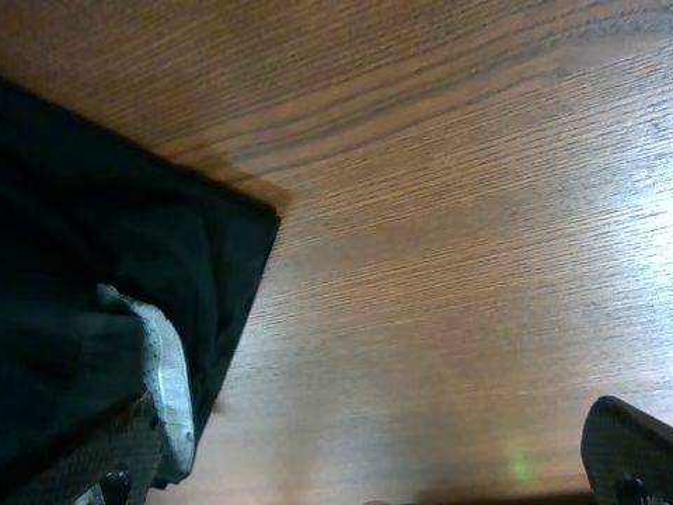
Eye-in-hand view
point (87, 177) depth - 238 millimeters
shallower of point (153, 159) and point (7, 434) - point (153, 159)
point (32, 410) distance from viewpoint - 317 millimeters
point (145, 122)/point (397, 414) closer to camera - point (145, 122)
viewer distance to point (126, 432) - 85 millimeters
